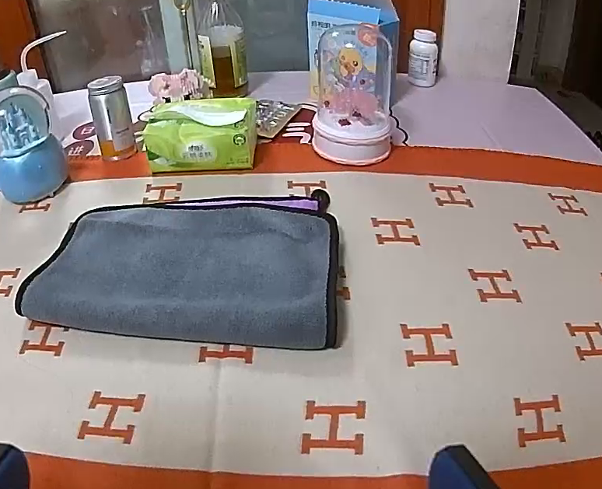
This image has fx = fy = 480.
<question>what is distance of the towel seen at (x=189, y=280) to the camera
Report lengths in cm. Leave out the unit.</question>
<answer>43.0</answer>
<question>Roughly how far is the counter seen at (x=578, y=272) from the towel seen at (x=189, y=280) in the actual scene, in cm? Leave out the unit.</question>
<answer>41.8</answer>
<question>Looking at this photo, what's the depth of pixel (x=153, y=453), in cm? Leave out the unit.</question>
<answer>31.2</answer>
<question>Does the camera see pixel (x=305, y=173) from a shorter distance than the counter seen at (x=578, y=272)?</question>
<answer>No.</answer>
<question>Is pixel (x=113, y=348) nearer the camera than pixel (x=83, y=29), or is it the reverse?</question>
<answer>pixel (x=113, y=348)</answer>
